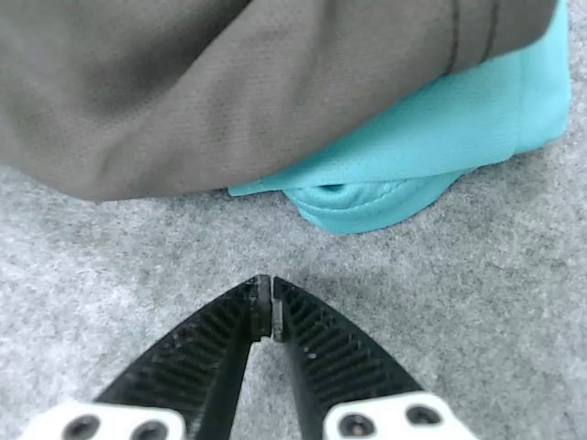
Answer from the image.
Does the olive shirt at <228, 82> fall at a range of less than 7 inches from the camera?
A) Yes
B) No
A) Yes
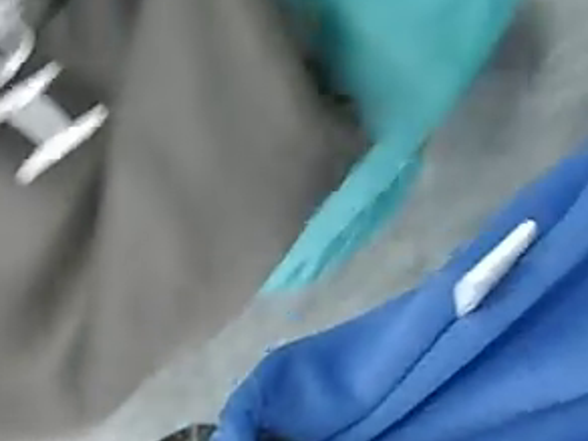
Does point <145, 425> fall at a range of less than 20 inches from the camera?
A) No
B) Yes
B) Yes
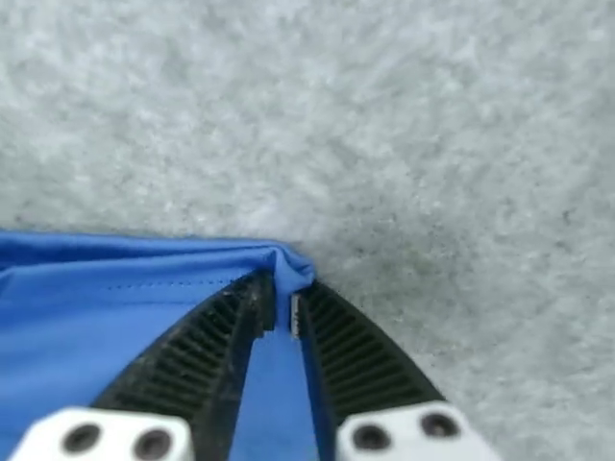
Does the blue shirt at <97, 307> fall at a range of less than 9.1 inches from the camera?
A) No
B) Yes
B) Yes
